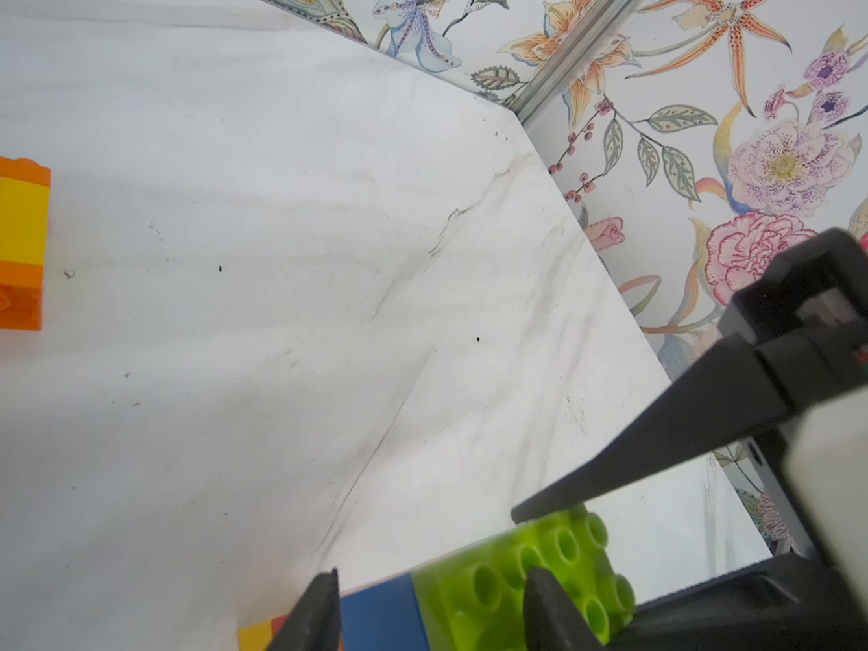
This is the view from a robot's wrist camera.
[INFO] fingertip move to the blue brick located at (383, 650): left: 0.012 meters, down: 0.016 meters, back: 0.001 meters
